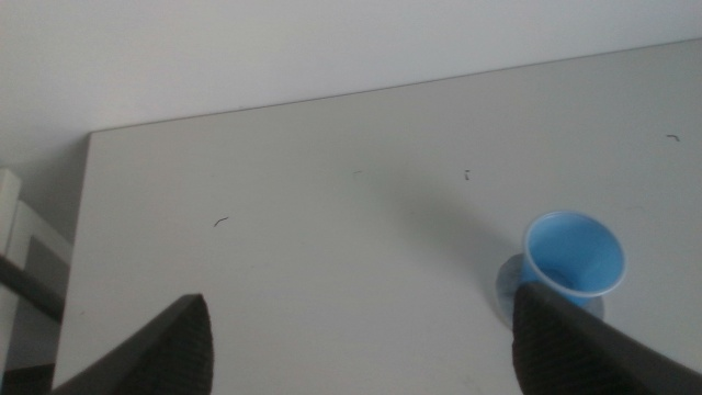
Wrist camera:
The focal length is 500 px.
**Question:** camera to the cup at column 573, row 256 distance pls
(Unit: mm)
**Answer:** about 403 millimeters

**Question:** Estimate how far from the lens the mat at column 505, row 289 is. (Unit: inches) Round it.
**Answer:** about 17 inches

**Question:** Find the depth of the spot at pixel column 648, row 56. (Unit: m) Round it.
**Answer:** about 0.59 meters

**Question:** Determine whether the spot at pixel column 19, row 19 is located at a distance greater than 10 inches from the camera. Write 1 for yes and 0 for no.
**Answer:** 1

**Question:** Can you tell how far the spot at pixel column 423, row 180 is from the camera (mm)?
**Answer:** about 503 millimeters

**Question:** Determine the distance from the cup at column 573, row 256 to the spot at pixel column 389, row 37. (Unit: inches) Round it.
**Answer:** about 11 inches

